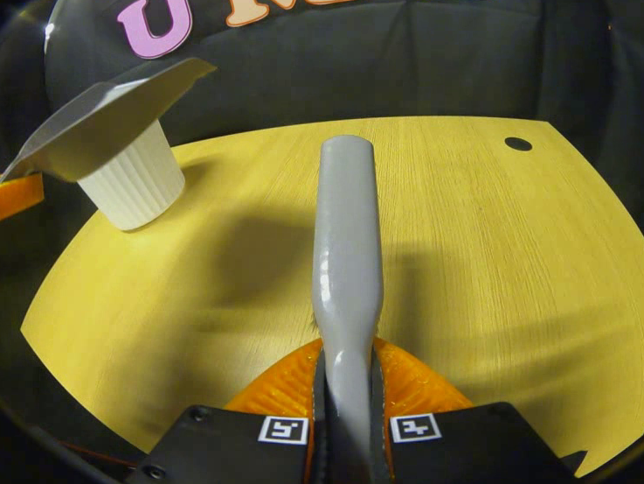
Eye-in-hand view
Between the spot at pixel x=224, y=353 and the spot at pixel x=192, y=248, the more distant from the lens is the spot at pixel x=192, y=248.
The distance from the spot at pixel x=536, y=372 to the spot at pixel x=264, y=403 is 0.19 metres.
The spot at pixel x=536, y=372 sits 0.15 metres from the camera.
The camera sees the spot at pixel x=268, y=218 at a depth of 0.33 metres.
